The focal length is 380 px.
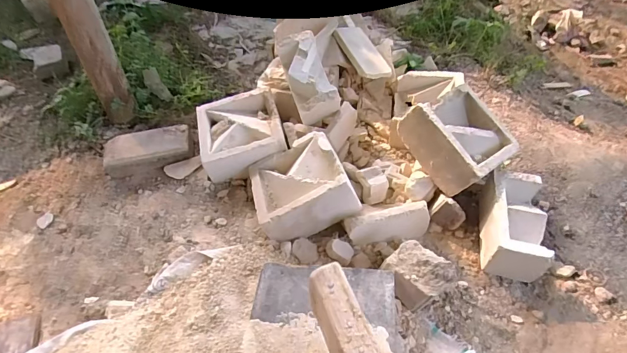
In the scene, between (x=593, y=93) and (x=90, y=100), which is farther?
(x=593, y=93)

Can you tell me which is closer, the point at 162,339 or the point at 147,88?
the point at 162,339

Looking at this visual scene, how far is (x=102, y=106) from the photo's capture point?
110.5 centimetres

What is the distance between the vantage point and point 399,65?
1.175m

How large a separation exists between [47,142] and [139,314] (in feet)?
2.326

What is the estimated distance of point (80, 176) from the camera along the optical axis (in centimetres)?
99.6

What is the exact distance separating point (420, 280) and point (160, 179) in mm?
672

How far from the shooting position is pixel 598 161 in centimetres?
93.1

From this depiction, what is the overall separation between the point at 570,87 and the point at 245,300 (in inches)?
58.02

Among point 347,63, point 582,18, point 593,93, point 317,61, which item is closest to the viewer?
point 317,61

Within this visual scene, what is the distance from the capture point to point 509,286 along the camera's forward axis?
0.750 metres

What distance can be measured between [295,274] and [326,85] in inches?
17.70

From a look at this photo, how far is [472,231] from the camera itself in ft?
2.737

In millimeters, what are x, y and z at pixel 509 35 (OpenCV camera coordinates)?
(875, -630, 1696)

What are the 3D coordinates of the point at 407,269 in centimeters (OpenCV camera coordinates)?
(16.9, 16.8, 68.4)

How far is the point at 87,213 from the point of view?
35.91 inches

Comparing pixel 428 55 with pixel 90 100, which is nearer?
pixel 90 100

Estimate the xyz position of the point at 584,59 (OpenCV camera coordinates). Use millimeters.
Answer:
(1168, -503, 1639)

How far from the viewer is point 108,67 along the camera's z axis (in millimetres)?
1004

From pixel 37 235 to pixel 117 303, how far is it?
0.311m

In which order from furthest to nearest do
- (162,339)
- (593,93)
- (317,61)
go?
1. (593,93)
2. (317,61)
3. (162,339)

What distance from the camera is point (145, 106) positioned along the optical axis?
1111 mm

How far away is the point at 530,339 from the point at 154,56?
1195 millimetres
